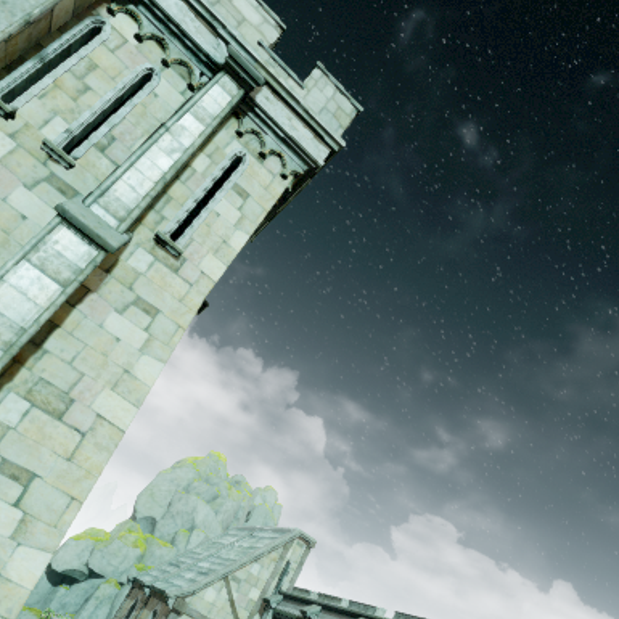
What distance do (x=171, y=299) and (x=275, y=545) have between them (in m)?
21.8

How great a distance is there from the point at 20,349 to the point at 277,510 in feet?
203

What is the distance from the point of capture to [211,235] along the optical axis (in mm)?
8953

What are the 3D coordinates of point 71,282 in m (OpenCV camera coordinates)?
(-3.10, -0.30, 6.88)

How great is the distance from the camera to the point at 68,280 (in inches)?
271

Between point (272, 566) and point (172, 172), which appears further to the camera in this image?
point (272, 566)

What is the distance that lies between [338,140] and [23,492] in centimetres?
827

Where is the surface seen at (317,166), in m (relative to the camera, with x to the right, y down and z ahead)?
(0.16, -2.64, 10.47)

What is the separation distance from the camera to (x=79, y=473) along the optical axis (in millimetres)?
6407

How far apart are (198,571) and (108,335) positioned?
2330 centimetres

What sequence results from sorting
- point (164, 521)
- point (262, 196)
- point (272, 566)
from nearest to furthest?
point (262, 196) → point (272, 566) → point (164, 521)

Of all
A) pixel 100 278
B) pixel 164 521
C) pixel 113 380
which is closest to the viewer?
pixel 113 380

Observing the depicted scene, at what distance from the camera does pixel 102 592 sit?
33176 millimetres

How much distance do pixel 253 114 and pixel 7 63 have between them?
3.91m

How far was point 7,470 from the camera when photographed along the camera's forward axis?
600 centimetres

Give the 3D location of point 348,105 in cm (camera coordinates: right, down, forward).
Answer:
(81, -409, 1146)

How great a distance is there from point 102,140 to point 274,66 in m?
3.87

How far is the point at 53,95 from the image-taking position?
27.4ft

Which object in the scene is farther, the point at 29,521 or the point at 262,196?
the point at 262,196

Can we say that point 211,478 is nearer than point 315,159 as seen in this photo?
No

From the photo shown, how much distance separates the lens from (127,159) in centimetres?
823

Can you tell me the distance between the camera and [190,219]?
496 inches

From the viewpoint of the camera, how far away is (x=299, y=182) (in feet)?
35.7
